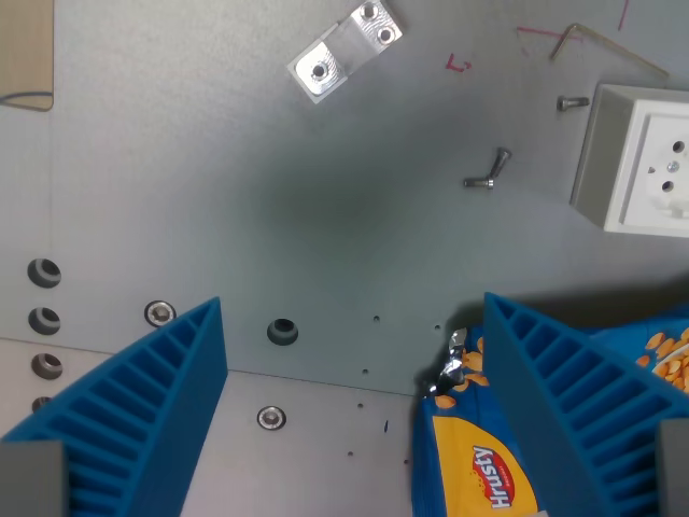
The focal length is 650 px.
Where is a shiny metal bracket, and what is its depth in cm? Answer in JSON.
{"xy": [345, 49], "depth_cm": 27.4}
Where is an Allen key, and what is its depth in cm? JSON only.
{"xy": [609, 42], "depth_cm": 28.9}
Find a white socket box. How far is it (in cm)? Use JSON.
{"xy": [641, 162], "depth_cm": 26.9}
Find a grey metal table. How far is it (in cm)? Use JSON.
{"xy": [345, 215], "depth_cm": 31.8}
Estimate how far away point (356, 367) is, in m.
0.354
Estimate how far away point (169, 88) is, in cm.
29.3
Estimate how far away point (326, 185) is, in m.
0.312
